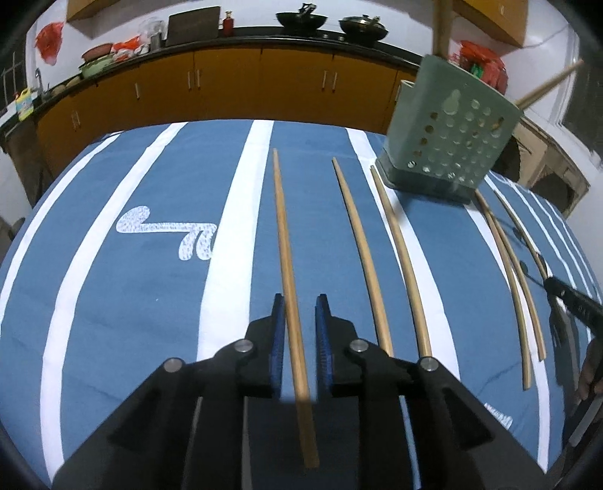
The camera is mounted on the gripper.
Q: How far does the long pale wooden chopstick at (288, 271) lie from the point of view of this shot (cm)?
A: 14.6 centimetres.
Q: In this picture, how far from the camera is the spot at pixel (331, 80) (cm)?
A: 103.3 centimetres.
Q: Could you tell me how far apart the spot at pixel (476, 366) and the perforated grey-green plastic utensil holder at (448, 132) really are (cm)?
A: 20.0 centimetres.
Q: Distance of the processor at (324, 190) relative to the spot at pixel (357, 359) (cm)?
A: No processor visible.
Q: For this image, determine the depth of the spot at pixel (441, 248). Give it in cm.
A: 17.7 centimetres.
